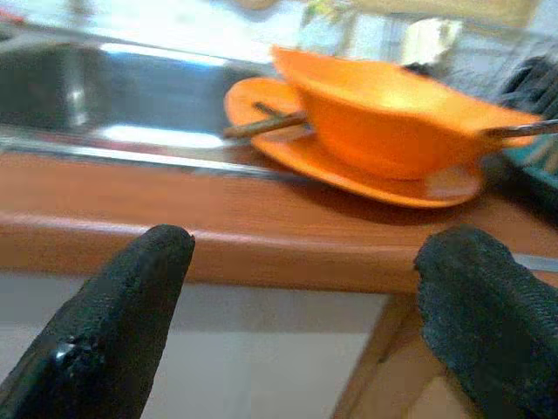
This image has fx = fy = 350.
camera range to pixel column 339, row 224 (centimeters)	21
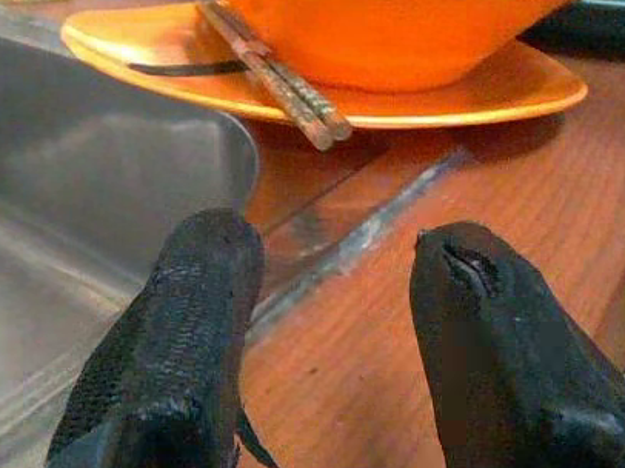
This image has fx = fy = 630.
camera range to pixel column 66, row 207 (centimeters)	40
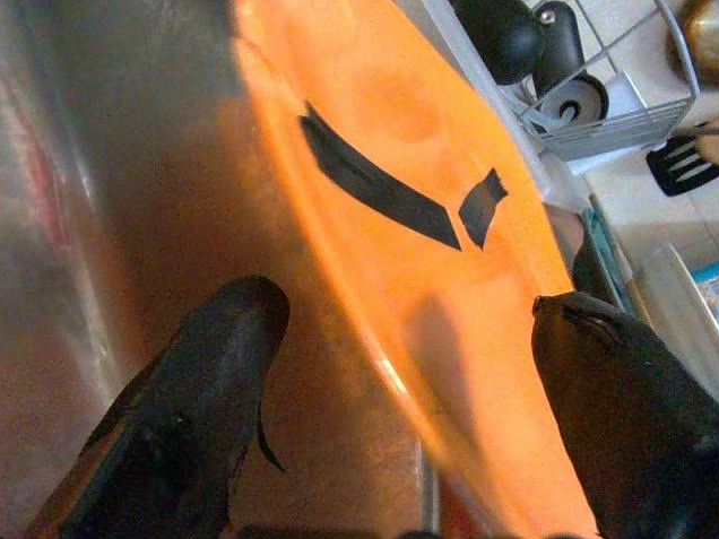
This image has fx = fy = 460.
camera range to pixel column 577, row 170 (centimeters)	54
